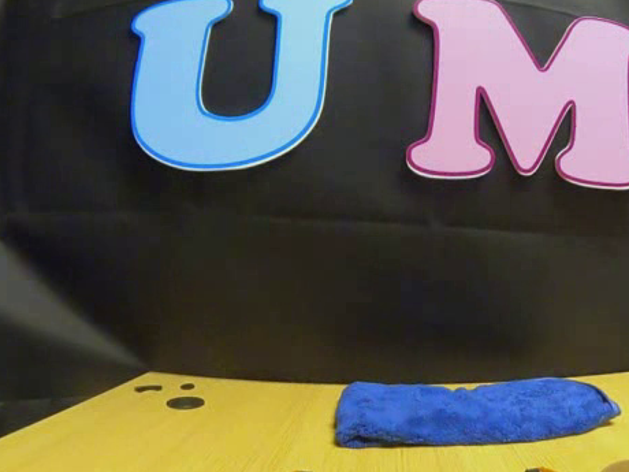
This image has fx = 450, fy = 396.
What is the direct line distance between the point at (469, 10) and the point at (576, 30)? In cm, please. 17.2 cm.
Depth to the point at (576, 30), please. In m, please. 0.512 m.
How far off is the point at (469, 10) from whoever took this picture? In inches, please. 21.0 in.
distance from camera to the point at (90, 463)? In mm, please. 331 mm.
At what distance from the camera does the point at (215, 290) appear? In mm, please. 622 mm.
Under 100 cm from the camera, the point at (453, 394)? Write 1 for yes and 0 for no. 1
